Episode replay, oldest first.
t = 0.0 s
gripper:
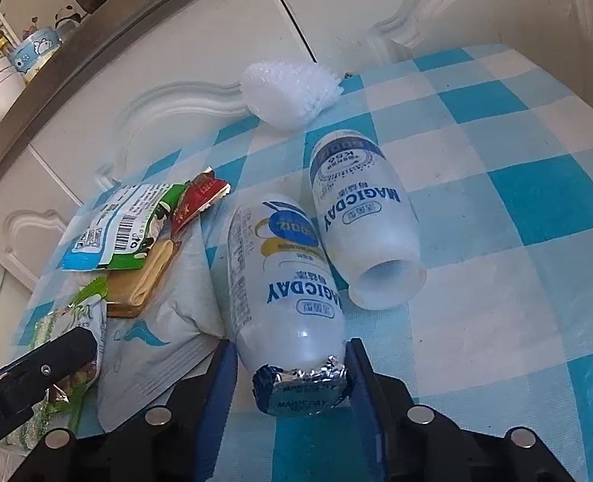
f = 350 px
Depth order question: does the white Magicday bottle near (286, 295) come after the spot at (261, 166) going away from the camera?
no
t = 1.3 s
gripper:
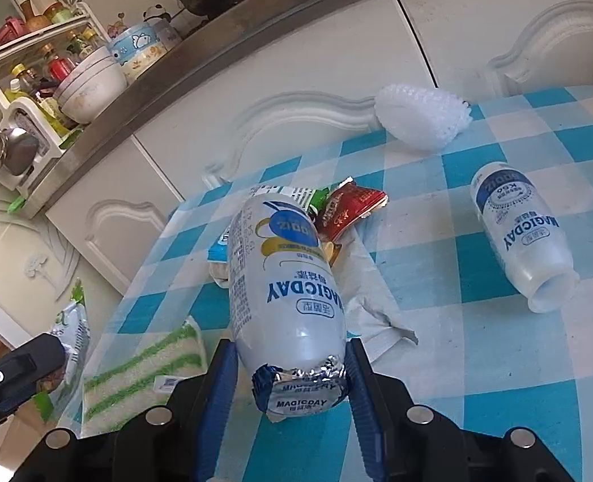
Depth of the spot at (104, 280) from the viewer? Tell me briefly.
The scene depth at the spot at (104, 280) is 86.4 cm.
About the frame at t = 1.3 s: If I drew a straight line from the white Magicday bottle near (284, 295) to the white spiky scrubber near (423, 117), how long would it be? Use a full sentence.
distance from the white Magicday bottle near (284, 295) to the white spiky scrubber near (423, 117) is roughly 24.2 cm
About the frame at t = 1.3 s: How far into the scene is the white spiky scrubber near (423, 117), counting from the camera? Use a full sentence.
The camera sees the white spiky scrubber near (423, 117) at a depth of 28.1 cm.
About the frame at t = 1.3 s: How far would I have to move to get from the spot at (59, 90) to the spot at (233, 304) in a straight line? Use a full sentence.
The vector from the spot at (59, 90) to the spot at (233, 304) has a length of 56.1 cm.
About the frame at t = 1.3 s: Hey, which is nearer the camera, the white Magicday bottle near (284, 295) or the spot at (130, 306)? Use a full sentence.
Between the white Magicday bottle near (284, 295) and the spot at (130, 306), the one closer to the camera is the white Magicday bottle near (284, 295).
